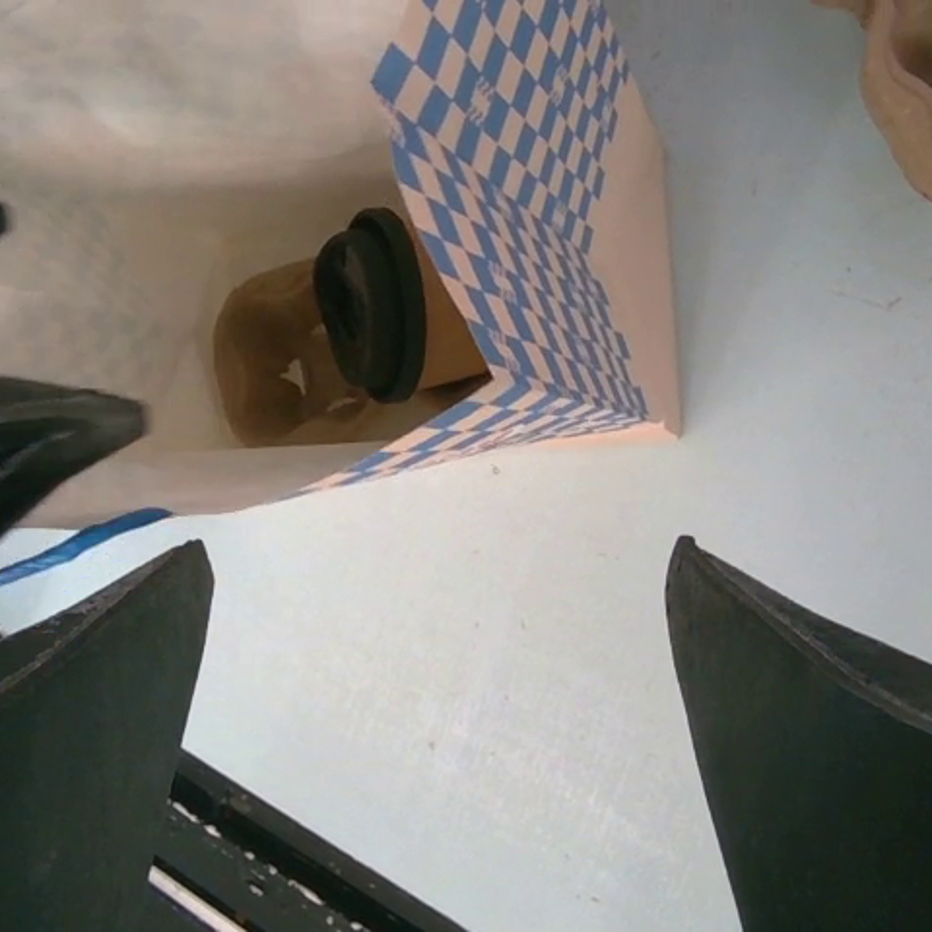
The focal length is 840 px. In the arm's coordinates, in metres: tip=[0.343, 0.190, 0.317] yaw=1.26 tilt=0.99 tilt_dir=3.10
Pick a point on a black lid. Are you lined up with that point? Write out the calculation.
Black lid: at (366, 272)
Going straight down, the gripper lands at: (665, 521)
Offset right in the image ≈ -0.110 m
Offset up in the image ≈ 0.110 m
Image right, in the arm's axes = (cos(yaw), sin(yaw)) = (cos(1.26), sin(1.26)) = (0.306, 0.952)
Image up, in the arm's axes = (-sin(yaw), cos(yaw)) = (-0.952, 0.306)
Move = offset right * image right + offset up * image up = -0.110 * (0.306, 0.952) + 0.110 * (-0.952, 0.306) = (-0.138, -0.071) m
Goal = tip + move = (0.343, 0.190) + (-0.138, -0.071) = (0.205, 0.119) m
Distance to move = sqrt((-0.138)^2 + (-0.071)^2) = 0.155 m
Lined up (within 0.02 m)? 0.155 >= 0.02, so no
